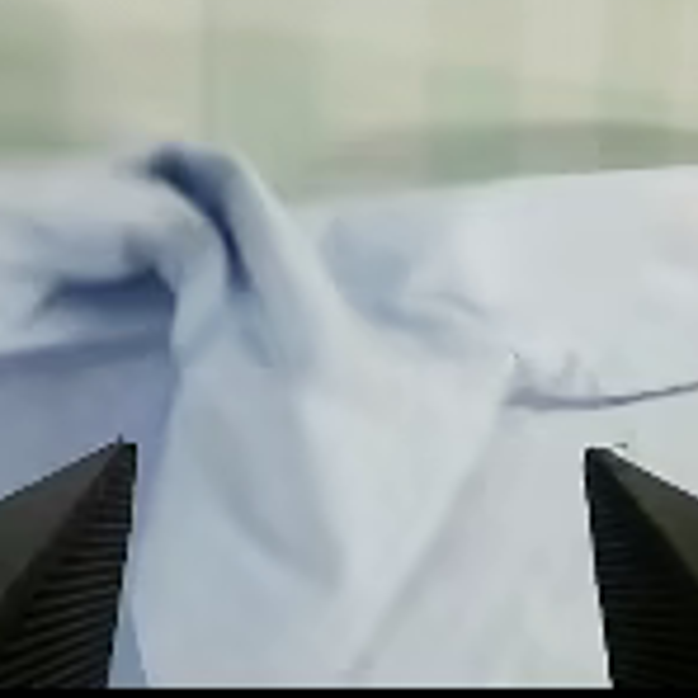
Query: Given 13 centimetres, is the surface at [2, 153] nearer the camera than that? Yes or no?
Result: no
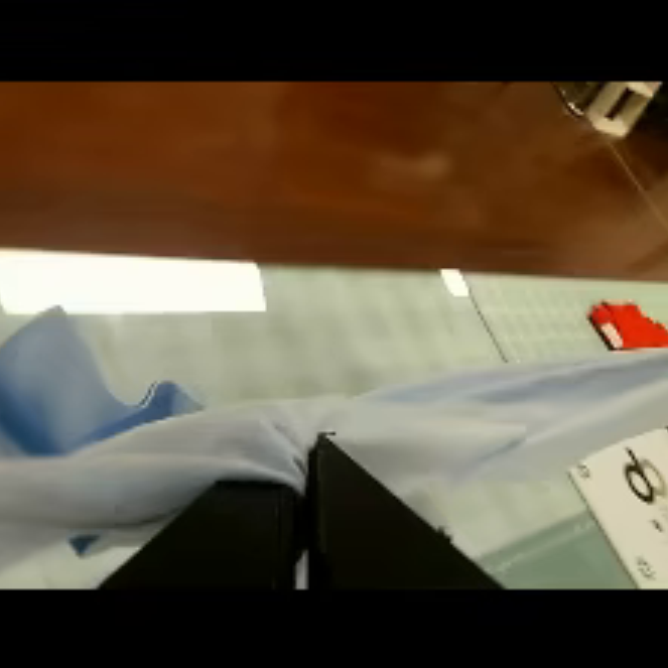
Query: Given 60 centimetres, is the surface at [548, 491] nearer the camera than that? Yes or no?
Result: no
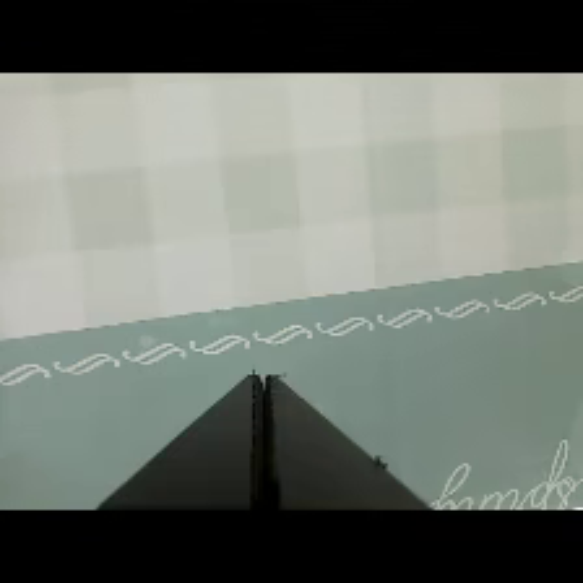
Query: Given 17 centimetres, is the surface at [45, 300] nearer the camera than that? Yes or no?
Result: no
